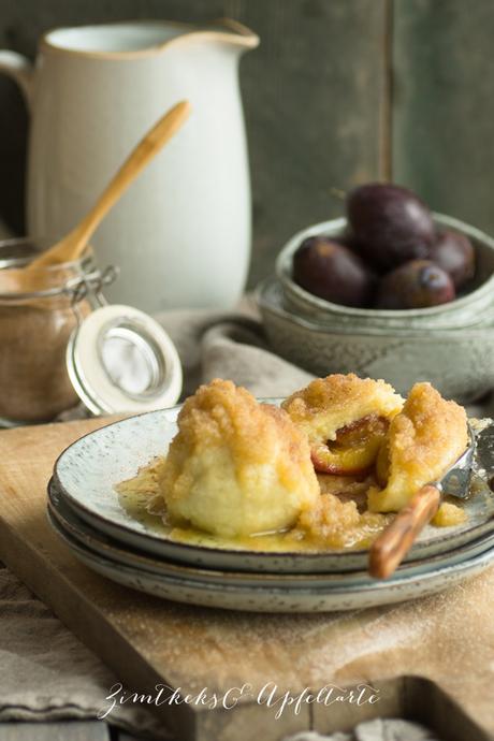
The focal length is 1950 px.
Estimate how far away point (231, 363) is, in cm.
115.5
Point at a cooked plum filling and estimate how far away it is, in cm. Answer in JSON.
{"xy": [351, 447], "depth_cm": 87.3}
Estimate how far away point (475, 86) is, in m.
1.545
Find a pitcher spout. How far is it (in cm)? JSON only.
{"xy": [235, 33], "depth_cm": 129.6}
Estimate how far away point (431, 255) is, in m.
1.164
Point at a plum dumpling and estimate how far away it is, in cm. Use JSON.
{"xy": [236, 465], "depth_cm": 81.6}
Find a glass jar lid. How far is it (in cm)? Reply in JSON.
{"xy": [122, 362], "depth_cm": 112.8}
